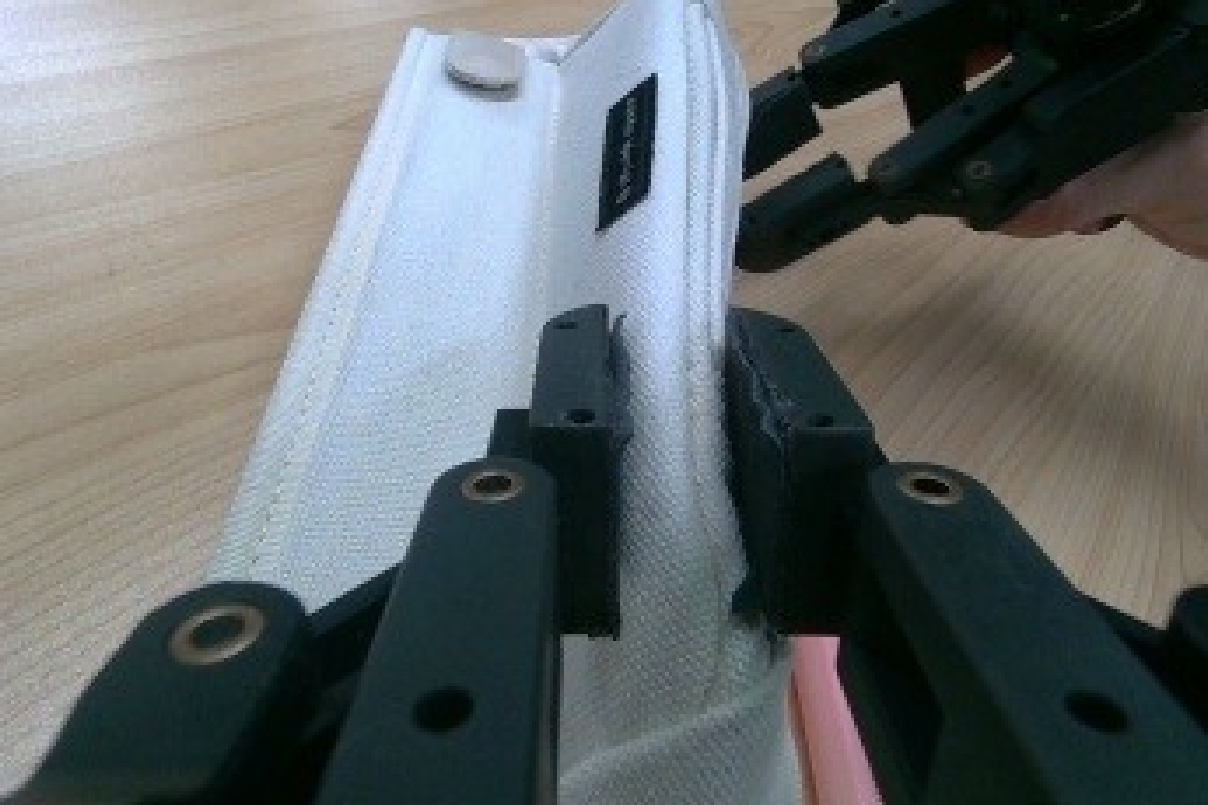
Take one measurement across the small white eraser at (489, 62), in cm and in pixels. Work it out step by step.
Real size ≈ 2.6 cm
Endpoints: (446, 51), (524, 71)
Apparent size = √((524 - 446)² + (71 - 51)²) = 81 px
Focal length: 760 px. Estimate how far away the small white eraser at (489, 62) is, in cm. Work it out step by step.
Distance from the camera = focal length × real size / apparent size = 760 × 2.6 / 81 = 24.4 cm
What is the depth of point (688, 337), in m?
0.116
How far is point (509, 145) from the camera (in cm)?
23.5
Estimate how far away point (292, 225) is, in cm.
20.9
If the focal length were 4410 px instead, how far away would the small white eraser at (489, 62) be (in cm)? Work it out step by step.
Distance from the camera = focal length × real size / apparent size = 4410 × 2.6 / 81 = 141.6 cm
